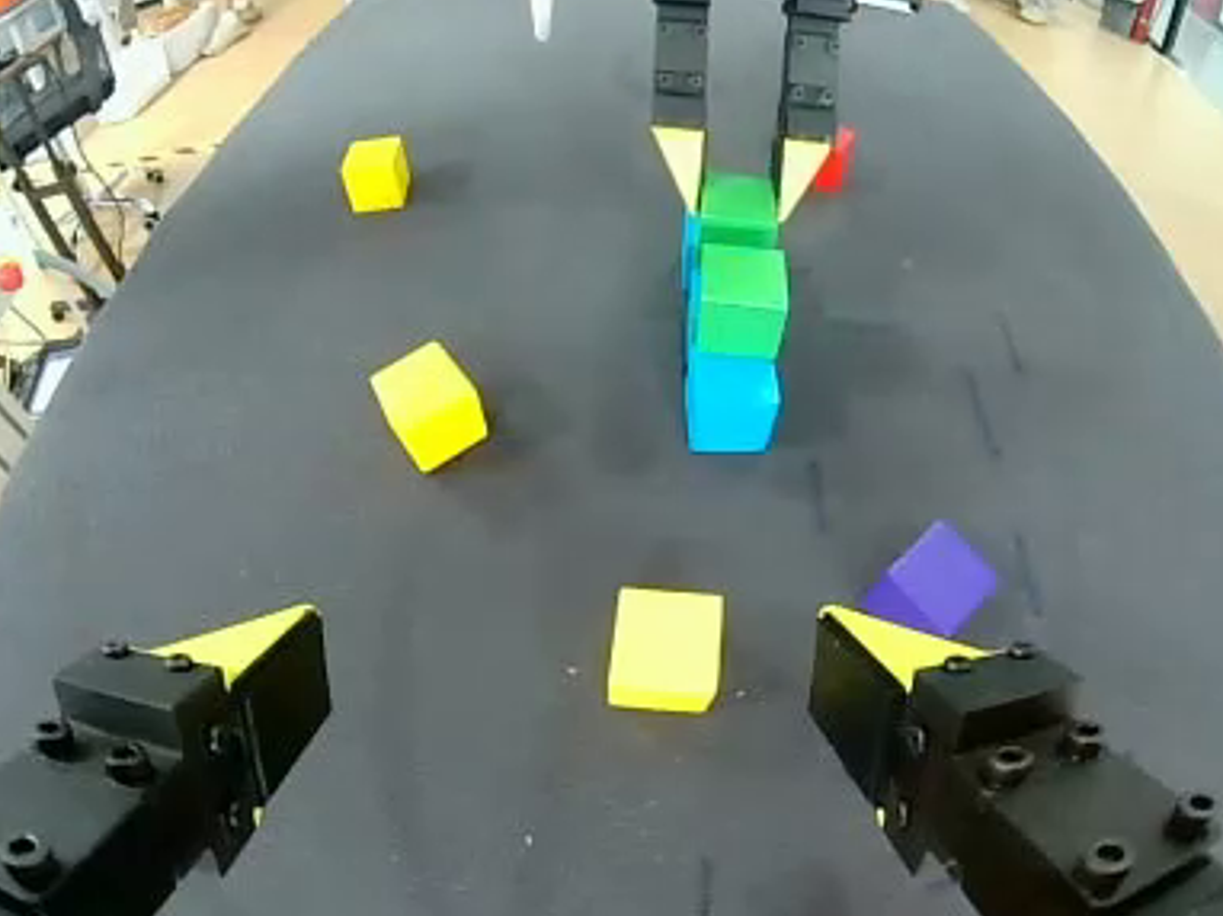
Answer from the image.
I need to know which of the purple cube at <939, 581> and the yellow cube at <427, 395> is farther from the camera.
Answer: the yellow cube
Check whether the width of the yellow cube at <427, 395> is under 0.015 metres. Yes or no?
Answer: no
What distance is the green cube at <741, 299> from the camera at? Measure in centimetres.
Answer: approx. 22.3 centimetres
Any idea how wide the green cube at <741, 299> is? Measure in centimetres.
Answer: approx. 3.1 centimetres
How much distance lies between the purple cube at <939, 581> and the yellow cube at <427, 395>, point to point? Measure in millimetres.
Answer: approx. 184 millimetres
